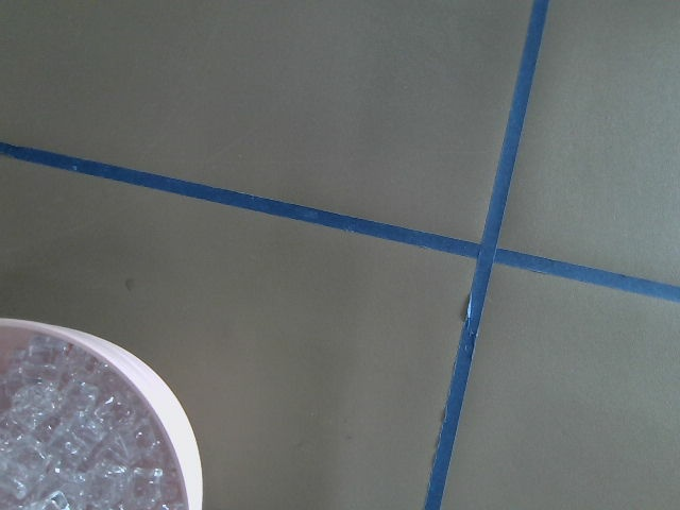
Give me the range from the camera to the point at x=209, y=125. Report lengths in millimetres. Roughly is fine. -> 341
If I'm looking through this camera, how far away is the point at x=369, y=481? Report lengths in millimetres. Roughly is fine. -> 327
Please tell me the depth of the point at x=478, y=375 as seen from the camera. Report lengths in millimetres. Roughly is fine. -> 327
What's the spatial distance between the point at x=209, y=125 and the point at x=194, y=265? Report lengths in millimetres. Roughly is fine. -> 97
Is the point at x=576, y=375 more than 500 millimetres from where the picture was taken? -> No
Distance between the point at x=576, y=375 and the point at x=445, y=286 please
Report lengths in millimetres. Roughly is fine. -> 104
Find the real distance, not the image one, between the point at x=478, y=375 and the point at x=369, y=481. Report lengths in millimetres. Roughly is fine. -> 102
Report the depth value at the point at x=445, y=286. Report lengths in millimetres. Roughly is fine. -> 330
